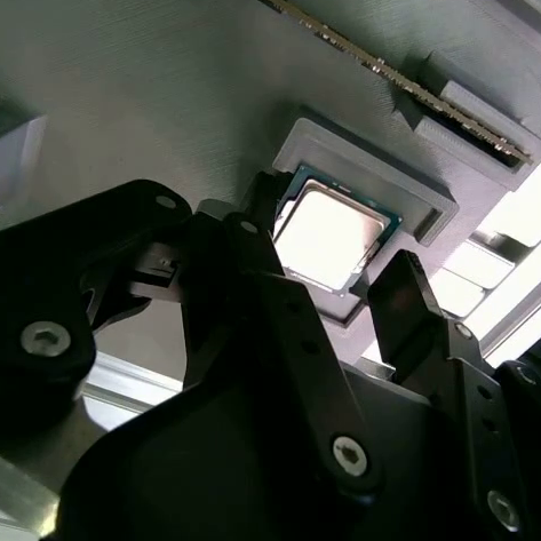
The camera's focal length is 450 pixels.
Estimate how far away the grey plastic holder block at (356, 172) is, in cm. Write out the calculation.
Actual size ≈ 5.7 cm
Edges: (287, 137), (449, 220)
Size in pixels = √((449 - 287)² + (220 - 137)²) = 182 px
Distance = focal length × actual size / size in pixels = 450 × 5.7 / 182 = 14.1 cm
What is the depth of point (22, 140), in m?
0.137
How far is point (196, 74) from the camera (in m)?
0.131
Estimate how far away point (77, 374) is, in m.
0.063
